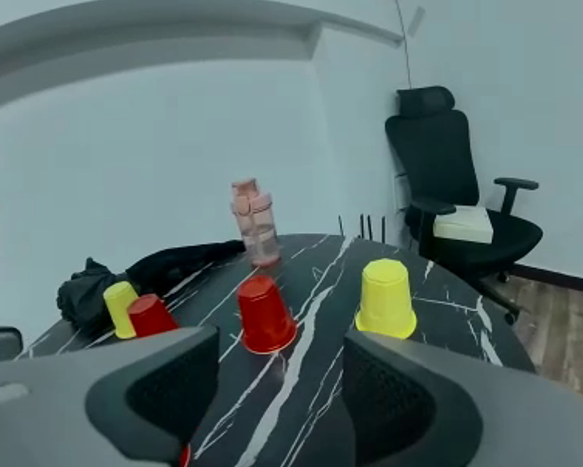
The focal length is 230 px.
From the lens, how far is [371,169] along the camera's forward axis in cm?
109.9

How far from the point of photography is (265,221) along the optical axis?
1.522 ft

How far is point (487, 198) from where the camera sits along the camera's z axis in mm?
1137

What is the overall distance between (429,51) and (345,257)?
1.42 meters

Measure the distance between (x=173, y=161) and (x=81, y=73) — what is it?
0.41m

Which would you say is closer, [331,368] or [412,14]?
[331,368]

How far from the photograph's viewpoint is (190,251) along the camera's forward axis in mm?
526

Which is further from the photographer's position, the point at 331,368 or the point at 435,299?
the point at 435,299

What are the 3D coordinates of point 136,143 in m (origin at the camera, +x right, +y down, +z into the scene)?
(-0.475, -0.273, 0.599)

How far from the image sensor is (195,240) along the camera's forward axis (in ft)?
2.54

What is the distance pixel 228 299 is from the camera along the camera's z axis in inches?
15.55

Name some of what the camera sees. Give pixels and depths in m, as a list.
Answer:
- black office chair (446, 172): 1.091 m
- red cup (265, 316): 0.265 m
- yellow cup (387, 297): 0.238 m

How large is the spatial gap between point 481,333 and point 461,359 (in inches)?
8.72

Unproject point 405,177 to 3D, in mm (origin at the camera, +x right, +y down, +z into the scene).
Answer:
(660, -316, 1244)

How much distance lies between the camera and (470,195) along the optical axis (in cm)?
110.2

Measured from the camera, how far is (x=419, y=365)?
0.226 ft

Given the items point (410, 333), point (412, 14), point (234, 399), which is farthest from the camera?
point (412, 14)

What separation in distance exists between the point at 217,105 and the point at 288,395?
83.2cm
